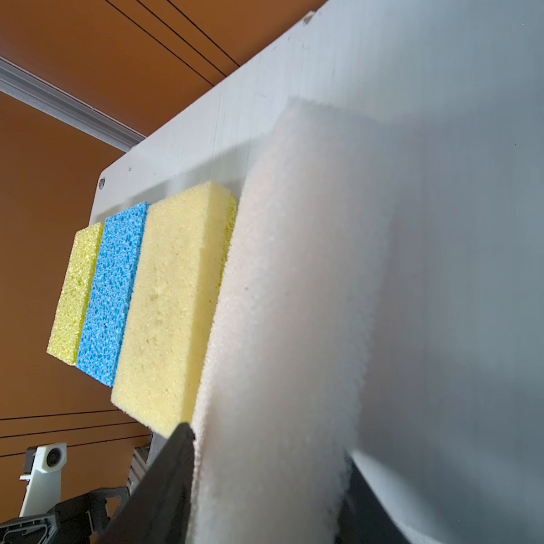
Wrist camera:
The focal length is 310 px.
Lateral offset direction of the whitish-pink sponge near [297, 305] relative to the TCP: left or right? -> Hmm, right.
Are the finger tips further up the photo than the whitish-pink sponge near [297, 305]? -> No.
